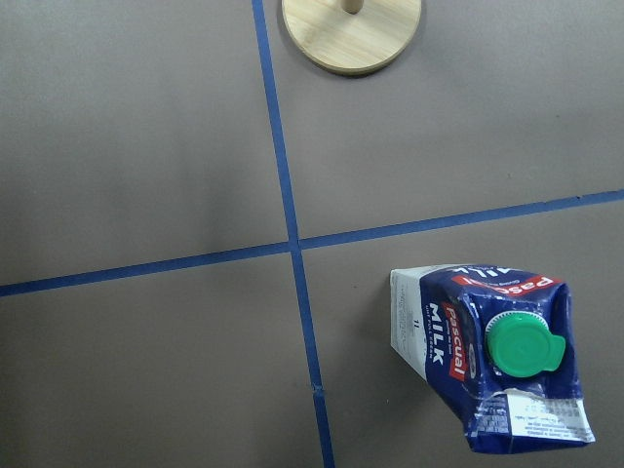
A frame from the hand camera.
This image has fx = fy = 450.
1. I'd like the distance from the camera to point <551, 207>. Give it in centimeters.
Approximately 41.1 centimeters.
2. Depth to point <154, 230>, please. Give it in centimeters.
Approximately 41.2 centimeters.
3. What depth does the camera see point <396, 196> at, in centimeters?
Approximately 41.2 centimeters.
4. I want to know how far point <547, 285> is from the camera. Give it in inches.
Approximately 9.4 inches.
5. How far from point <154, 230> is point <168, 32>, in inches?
Approximately 7.1 inches.
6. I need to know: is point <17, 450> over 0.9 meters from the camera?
Nope.
